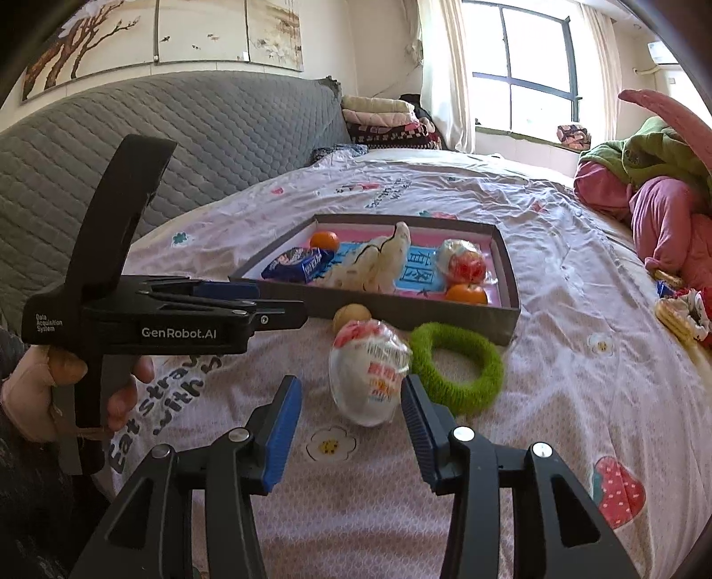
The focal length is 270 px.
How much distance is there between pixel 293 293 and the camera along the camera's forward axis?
264 millimetres

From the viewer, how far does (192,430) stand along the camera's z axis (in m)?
0.168

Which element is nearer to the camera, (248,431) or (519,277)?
(248,431)

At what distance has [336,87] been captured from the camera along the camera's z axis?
1.464m

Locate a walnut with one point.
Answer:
(352,315)

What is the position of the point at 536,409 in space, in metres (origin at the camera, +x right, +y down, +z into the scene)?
(0.127, 0.067, 0.150)

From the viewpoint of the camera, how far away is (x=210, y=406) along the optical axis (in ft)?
0.626

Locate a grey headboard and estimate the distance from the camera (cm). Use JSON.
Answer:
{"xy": [222, 133], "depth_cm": 77.9}

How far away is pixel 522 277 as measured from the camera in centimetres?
29.5

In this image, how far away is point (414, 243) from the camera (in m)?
0.381

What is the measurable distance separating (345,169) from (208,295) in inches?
33.12

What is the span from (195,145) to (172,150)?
0.896 m

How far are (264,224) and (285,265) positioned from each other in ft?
0.743

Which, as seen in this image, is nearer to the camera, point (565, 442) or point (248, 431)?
point (248, 431)

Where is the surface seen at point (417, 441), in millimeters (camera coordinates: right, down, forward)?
(23, 46, 87)

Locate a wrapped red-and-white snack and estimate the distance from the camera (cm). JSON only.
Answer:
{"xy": [370, 372], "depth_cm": 14.5}

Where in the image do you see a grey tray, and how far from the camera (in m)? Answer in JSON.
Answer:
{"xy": [418, 312], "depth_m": 0.225}

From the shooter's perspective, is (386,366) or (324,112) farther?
(324,112)

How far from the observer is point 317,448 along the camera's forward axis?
0.519ft

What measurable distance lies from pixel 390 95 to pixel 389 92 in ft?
0.124

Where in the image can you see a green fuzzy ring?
[459,359]

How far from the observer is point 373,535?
0.354 feet
